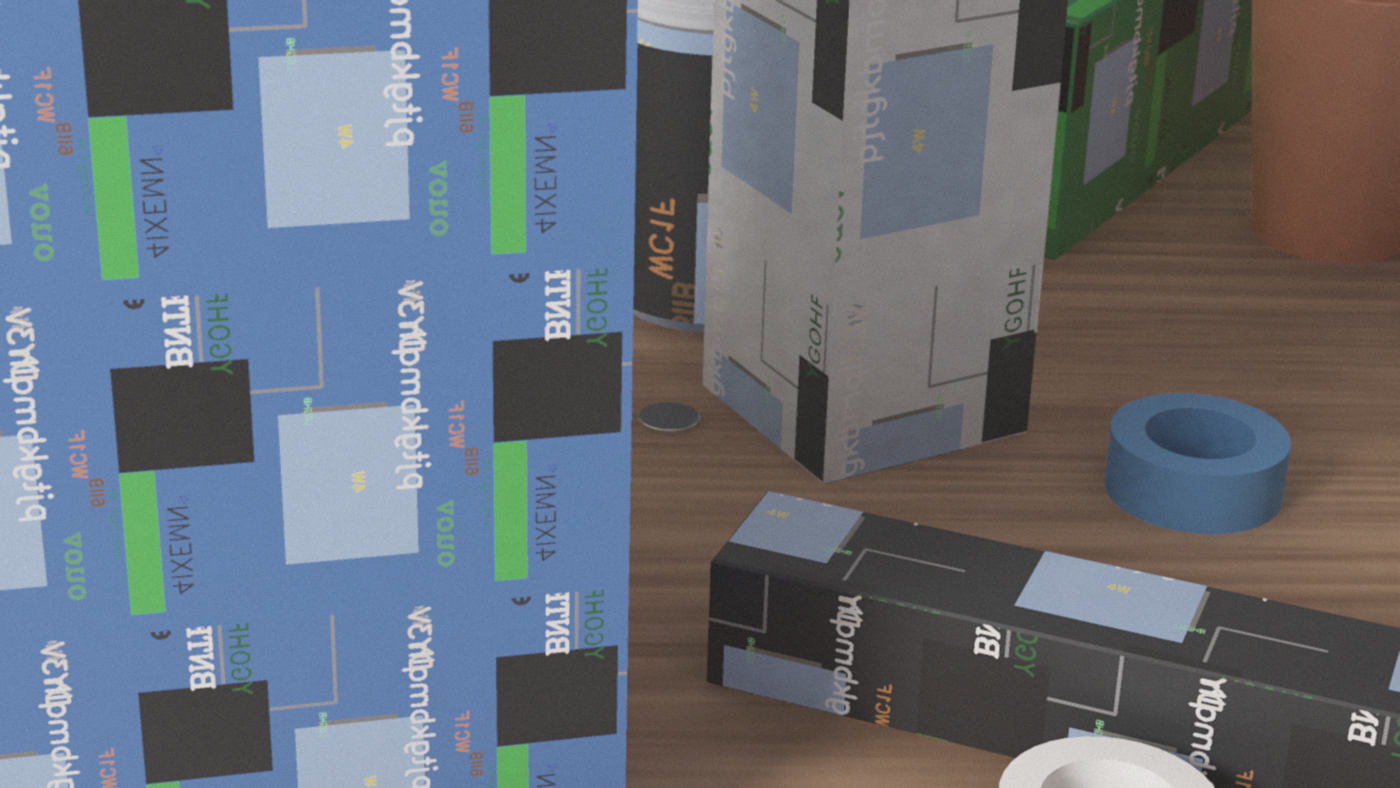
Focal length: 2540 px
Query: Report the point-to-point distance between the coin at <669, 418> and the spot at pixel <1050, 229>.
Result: Just about 188 millimeters.
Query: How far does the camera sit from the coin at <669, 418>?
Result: Its depth is about 775 millimeters.
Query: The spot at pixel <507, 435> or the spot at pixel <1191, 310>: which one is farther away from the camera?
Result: It would be the spot at pixel <1191, 310>.
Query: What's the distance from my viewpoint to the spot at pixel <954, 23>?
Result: 698 millimeters from the camera.
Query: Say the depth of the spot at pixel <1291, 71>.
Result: Looks like 873 millimeters.
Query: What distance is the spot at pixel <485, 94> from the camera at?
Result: Close to 484 millimeters.
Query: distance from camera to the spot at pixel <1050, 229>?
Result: The spot at pixel <1050, 229> sits about 891 millimeters away.
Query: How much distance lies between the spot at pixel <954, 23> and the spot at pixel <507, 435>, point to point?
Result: approx 237 millimeters
